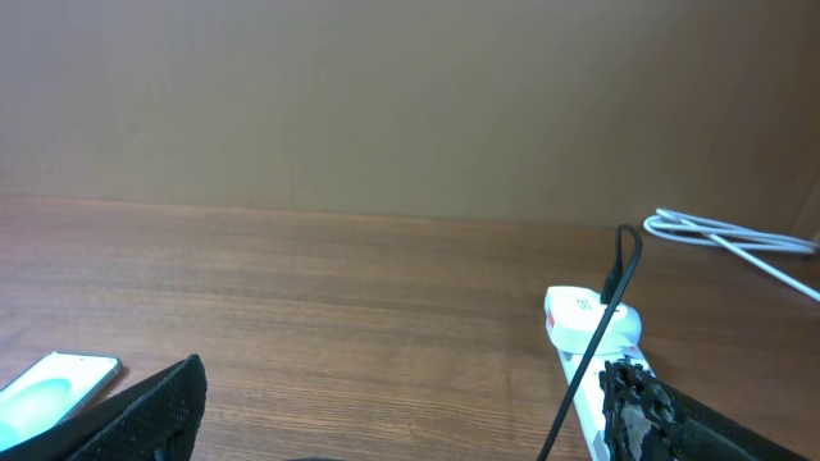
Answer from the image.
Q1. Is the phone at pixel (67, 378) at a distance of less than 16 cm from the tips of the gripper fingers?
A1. Nope.

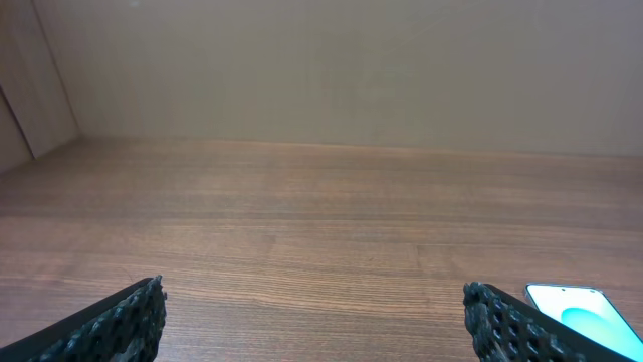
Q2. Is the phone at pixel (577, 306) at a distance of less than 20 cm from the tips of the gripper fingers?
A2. Nope.

